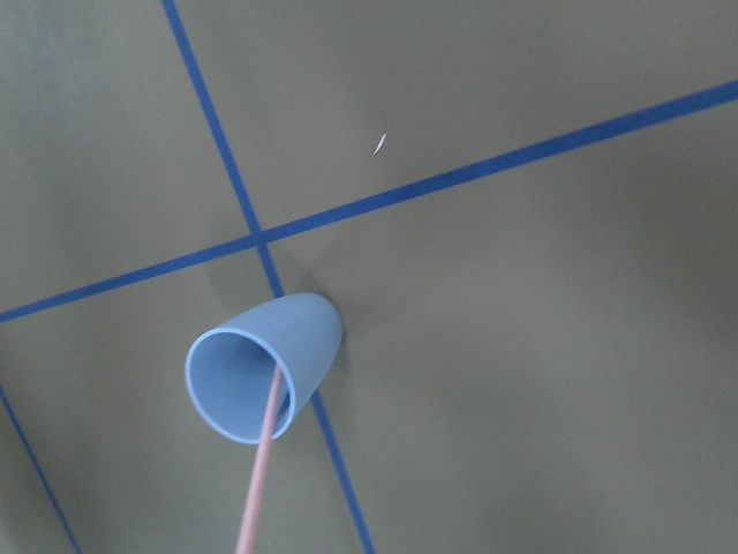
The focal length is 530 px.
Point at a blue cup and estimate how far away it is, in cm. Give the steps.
Pixel: (293, 331)
Opposite edges: (195, 407), (342, 334)
Apparent size = √((342 − 195)² + (407 − 334)²) = 164 px
Actual size ≈ 11.4 cm
Distance = focal length × actual size ÷ apparent size = 530 × 11.4 ÷ 164 = 36.8 cm
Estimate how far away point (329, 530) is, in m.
0.482
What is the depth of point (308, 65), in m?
0.360
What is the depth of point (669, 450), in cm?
35.2
